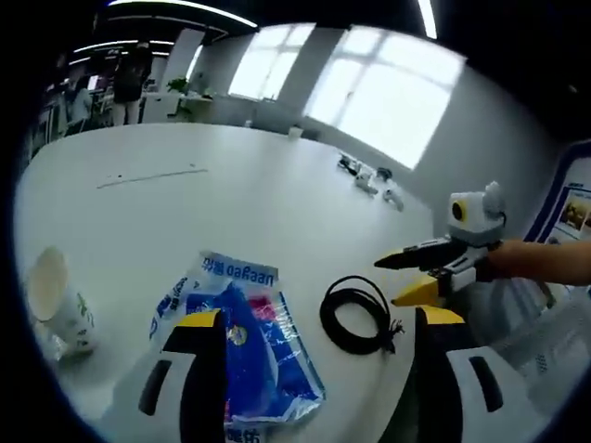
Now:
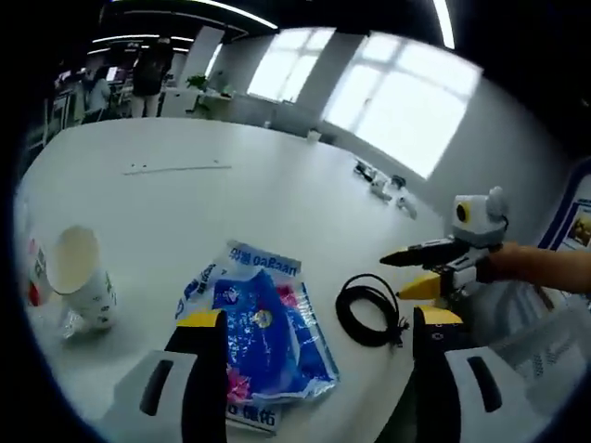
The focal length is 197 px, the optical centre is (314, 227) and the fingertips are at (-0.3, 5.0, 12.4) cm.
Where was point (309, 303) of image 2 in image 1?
[288, 314]
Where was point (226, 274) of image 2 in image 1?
[199, 288]
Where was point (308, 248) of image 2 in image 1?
[289, 249]
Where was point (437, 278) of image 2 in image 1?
[434, 282]
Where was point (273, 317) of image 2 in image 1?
[248, 333]
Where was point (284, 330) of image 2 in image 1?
[260, 347]
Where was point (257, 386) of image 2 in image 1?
[237, 408]
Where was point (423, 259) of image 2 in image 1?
[419, 261]
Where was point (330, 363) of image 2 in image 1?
[315, 379]
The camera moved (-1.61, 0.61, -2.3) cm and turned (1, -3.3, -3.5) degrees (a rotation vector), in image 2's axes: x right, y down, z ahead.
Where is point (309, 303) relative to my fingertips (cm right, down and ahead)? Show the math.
Same point in image 1: (288, 314)
Lens distortion: too large to triangulate
Estimated depth ≈ 22.1 cm
Right of the camera ≈ -0.6 cm
Down from the camera ≈ 8.9 cm
Offset = (right, down, depth) − fingertips = (-0.6, 8.9, 22.1) − (-0.3, 5.0, 12.4) = (-0.3, 3.9, 9.7) cm
If I closed now, would that point be between the fingertips? no
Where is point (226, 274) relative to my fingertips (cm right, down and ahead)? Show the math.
Same point in image 1: (199, 288)
Lens distortion: too large to triangulate
Estimated depth ≈ 21.3 cm
Right of the camera ≈ -10.4 cm
Down from the camera ≈ 5.5 cm
Offset = (right, down, depth) − fingertips = (-10.4, 5.5, 21.3) − (-0.3, 5.0, 12.4) = (-10.1, 0.5, 8.9) cm
If I closed now, would that point be between the fingertips? no
